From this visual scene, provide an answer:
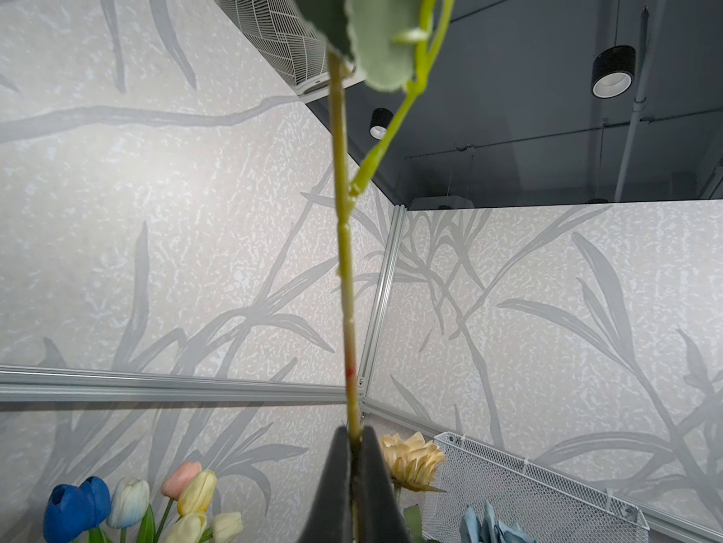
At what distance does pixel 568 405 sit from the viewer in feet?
2.14

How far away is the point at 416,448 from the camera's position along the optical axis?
0.906 ft

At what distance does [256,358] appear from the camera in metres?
0.61

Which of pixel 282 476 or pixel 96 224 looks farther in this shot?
pixel 282 476

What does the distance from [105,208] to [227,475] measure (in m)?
0.48

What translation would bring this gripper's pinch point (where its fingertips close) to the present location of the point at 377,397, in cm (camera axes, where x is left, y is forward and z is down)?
(-4.9, 78.3, 28.8)

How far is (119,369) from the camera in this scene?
42.1 cm

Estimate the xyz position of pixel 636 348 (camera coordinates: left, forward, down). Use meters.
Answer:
(-0.554, 0.622, 0.145)

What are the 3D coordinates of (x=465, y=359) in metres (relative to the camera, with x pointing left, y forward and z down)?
(-0.267, 0.785, 0.212)

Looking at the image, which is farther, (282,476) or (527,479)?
(282,476)

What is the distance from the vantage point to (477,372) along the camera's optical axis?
0.76 meters

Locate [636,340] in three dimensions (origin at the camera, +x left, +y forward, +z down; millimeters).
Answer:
(-558, 624, 130)

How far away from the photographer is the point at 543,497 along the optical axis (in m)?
0.61

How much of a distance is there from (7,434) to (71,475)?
3.66 inches

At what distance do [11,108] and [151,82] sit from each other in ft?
0.51

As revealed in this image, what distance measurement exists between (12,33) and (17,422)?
1.316 ft

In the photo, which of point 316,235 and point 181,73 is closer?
point 181,73

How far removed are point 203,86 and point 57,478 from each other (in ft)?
1.78

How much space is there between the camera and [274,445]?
2.185 ft

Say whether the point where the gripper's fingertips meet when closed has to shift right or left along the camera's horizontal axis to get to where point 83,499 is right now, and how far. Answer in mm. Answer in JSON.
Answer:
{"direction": "left", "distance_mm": 266}

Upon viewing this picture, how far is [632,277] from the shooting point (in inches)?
25.78

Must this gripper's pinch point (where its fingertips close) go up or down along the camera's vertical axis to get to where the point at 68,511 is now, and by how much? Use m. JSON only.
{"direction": "down", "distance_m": 0.153}

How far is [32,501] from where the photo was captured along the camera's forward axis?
35.9cm

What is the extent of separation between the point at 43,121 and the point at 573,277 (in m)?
0.95

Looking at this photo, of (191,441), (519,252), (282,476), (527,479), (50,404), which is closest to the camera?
(50,404)

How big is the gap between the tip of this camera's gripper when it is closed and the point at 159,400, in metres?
0.46

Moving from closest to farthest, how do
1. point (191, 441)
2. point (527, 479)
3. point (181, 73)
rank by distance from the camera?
point (181, 73), point (191, 441), point (527, 479)
